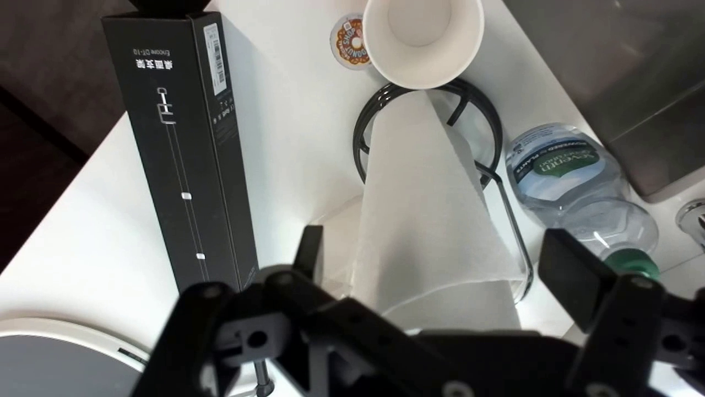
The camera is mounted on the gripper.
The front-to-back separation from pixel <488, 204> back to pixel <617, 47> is 7.7 cm.
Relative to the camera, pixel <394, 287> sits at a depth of 18.6 cm.
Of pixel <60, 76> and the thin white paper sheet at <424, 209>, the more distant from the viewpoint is pixel <60, 76>.
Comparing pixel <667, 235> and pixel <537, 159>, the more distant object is pixel <667, 235>.
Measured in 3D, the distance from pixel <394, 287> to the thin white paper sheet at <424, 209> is 5.6 cm.
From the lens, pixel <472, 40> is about 32.0 cm away.
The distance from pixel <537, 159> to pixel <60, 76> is 165.1 cm.
